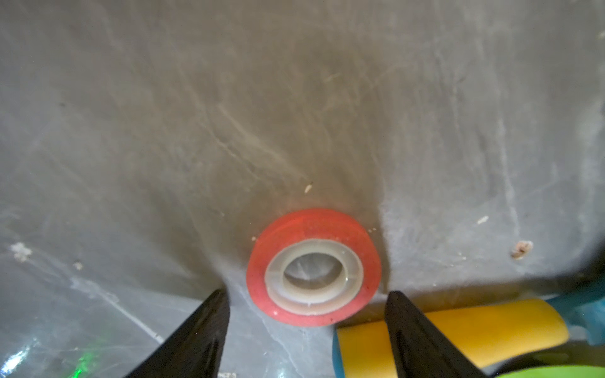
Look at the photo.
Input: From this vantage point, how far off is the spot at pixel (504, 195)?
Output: about 3.3 inches
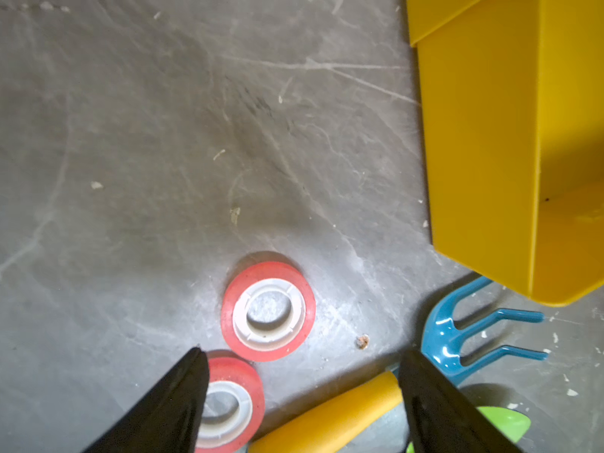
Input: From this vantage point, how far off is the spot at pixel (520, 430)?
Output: about 8.2 inches
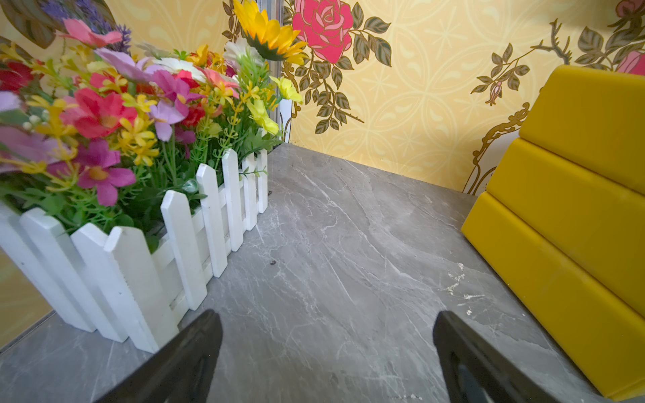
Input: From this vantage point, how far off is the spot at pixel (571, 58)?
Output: about 14.5 inches
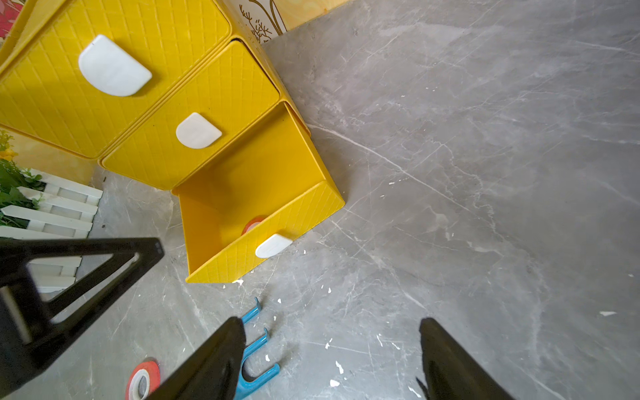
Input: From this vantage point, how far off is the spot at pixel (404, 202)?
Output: about 9.6 inches
